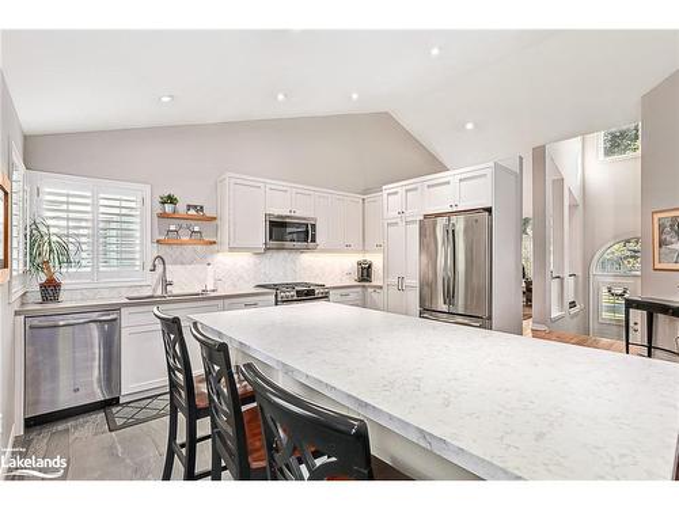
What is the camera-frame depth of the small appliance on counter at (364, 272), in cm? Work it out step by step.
Edges: (364, 259), (364, 283)
Physical span across the view ≈ 38.0 cm
Span in the image = 283 - 259 = 24 px
Focal length ≈ 360 px
Distance from the camera = focal length · physical span / span in the image = 360 · 38.0 / 24 = 570.0 cm
